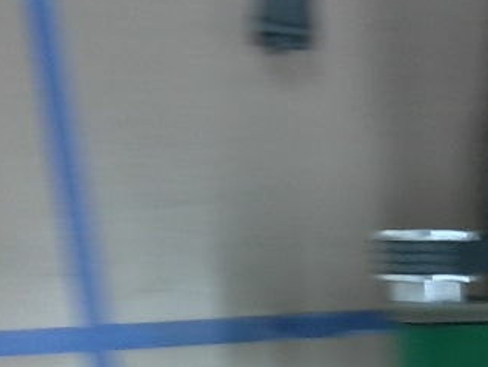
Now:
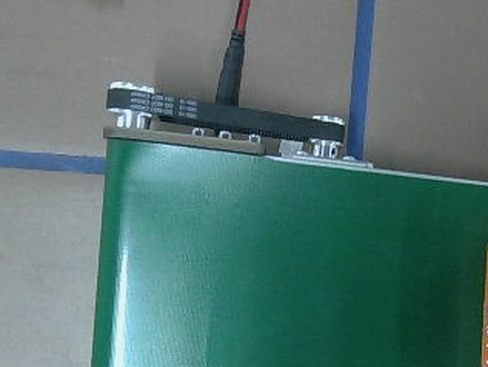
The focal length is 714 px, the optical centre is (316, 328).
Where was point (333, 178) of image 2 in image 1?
out of view
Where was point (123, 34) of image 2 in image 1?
[330, 123]
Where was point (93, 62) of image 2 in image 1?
[287, 171]
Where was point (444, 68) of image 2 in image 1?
out of view
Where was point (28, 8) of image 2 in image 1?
[181, 102]
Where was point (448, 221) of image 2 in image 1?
out of view
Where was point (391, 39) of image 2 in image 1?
out of view
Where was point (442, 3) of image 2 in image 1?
out of view
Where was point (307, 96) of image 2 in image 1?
out of view
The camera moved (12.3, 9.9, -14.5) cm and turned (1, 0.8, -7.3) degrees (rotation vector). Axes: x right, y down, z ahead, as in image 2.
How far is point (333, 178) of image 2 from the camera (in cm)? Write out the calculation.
In image 1: out of view, so can't triangulate
Estimated depth ≈ 35.9 cm
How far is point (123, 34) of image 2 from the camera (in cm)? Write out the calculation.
In image 1: (330, 123)
Lens distortion: small
Corrected for the turn = (330, 123) rotated by (-1, -0.8, 7.3) degrees = (345, 139)
Disparity in x = 345 − 123 = 222 px
Pixels from centre = 345 − 316 = 29 px
Depth = (focal length × move right − pixels from centre × move ahead) ÷ disparity = (714 × 12.3 − 29 × (-14.5)) ÷ 222 = (8782.2 − (-420.5)) ÷ 222 = 9202.7 ÷ 222 = 41.5 cm
